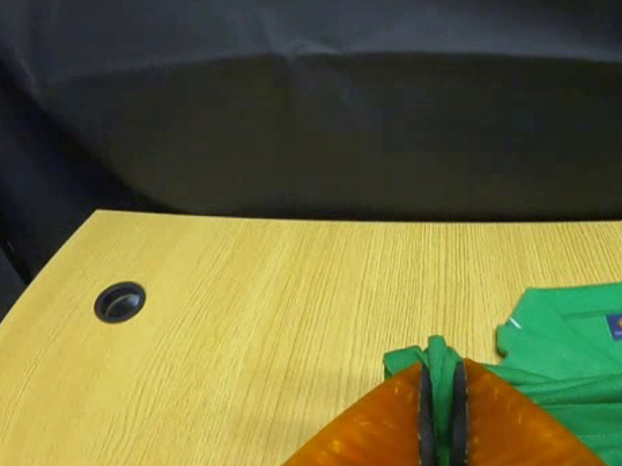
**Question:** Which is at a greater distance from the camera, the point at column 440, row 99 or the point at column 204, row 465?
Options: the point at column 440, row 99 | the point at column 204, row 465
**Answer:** the point at column 440, row 99

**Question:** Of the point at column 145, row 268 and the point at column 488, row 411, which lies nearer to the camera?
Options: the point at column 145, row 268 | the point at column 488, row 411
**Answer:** the point at column 488, row 411

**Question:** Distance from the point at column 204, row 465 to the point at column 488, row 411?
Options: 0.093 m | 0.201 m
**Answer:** 0.201 m

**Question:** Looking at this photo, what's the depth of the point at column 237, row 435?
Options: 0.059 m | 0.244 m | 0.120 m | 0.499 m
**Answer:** 0.244 m

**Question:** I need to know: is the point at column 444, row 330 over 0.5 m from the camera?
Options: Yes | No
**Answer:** No

